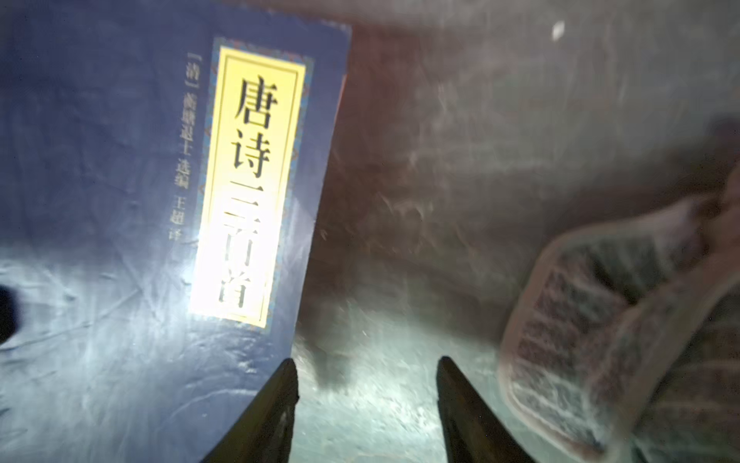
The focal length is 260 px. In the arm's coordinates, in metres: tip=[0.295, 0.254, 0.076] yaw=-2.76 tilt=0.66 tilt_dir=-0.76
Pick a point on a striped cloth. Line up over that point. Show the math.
Striped cloth: at (600, 340)
Going straight down, the gripper lands at: (400, 333)
Gap right in the image ≈ 0.101 m
Gap up in the image ≈ 0.004 m
Image right, in the arm's axes = (cos(yaw), sin(yaw)) = (cos(-2.76), sin(-2.76)) = (-0.928, -0.372)
Image up, in the arm's axes = (-sin(yaw), cos(yaw)) = (0.372, -0.928)
Move = gap right · image right + gap up · image up = 0.101 · (-0.928, -0.372) + 0.004 · (0.372, -0.928) = (-0.092, -0.041) m
Goal = tip + move = (0.295, 0.254) + (-0.092, -0.041) = (0.203, 0.213) m
Distance to move = √((-0.092)² + (-0.041)²) = 0.101 m
Lined up to begin with (within 0.02 m)? 0.101 ≥ 0.02, so no
